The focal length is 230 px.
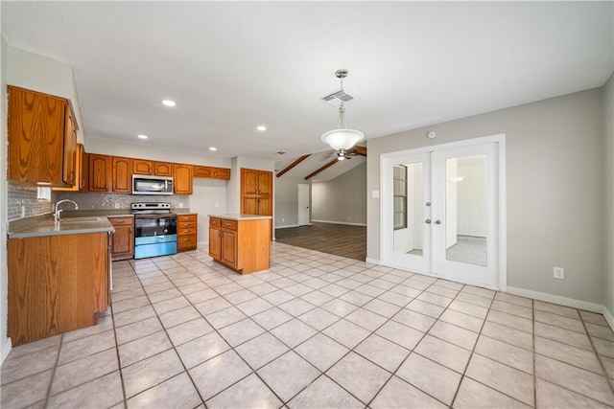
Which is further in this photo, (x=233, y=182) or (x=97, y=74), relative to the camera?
(x=233, y=182)

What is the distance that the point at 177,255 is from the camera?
4.91 meters

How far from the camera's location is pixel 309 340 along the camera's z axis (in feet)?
6.40

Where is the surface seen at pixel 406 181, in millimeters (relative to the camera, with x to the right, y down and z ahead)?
(1809, -420, 4145)

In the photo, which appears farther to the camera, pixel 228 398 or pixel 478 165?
pixel 478 165

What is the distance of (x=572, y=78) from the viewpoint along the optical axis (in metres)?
2.24

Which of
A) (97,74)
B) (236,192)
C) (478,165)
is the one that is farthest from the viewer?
(236,192)

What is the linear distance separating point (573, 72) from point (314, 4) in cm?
257

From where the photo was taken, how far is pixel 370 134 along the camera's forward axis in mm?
4137

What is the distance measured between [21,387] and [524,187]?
4.95 meters

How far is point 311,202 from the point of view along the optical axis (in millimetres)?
11922

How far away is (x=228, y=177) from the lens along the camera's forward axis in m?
6.41

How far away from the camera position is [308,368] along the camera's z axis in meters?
1.63

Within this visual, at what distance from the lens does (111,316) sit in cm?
235

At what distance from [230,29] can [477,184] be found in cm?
353

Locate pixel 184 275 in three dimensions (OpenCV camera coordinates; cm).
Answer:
(-194, 113, 361)

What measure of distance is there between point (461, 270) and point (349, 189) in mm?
8111

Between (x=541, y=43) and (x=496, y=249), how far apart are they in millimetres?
2399

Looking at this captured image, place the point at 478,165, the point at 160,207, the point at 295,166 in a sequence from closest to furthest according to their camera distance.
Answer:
the point at 478,165 → the point at 160,207 → the point at 295,166

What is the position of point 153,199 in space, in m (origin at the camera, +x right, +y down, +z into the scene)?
(-3.58, -0.11, 5.29)

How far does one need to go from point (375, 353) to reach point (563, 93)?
3.46 meters

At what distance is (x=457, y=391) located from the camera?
1441 mm

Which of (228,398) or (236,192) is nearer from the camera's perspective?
(228,398)
